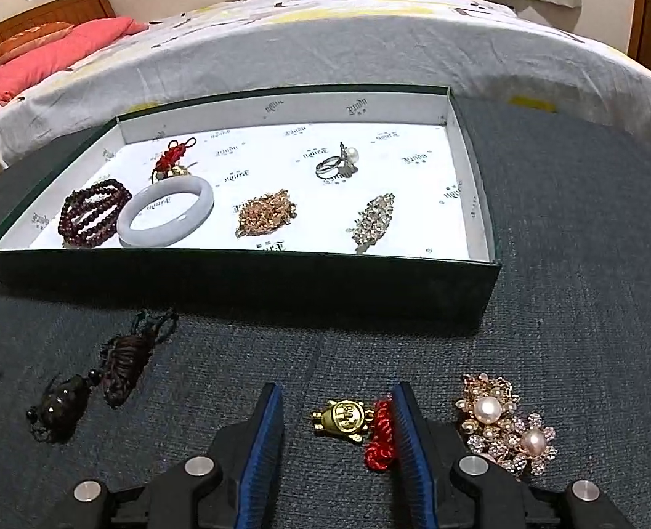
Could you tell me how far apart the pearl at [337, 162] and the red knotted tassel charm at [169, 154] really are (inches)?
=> It comes to 5.0 inches.
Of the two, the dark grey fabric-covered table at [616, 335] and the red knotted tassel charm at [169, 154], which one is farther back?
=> The red knotted tassel charm, I'd say.
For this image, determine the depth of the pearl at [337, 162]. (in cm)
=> The pearl at [337, 162] sits about 26.0 centimetres away.
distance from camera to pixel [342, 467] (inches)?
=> The depth is 4.6 inches.
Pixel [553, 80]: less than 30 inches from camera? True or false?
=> true
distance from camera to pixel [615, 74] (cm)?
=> About 35.6 centimetres from the camera.
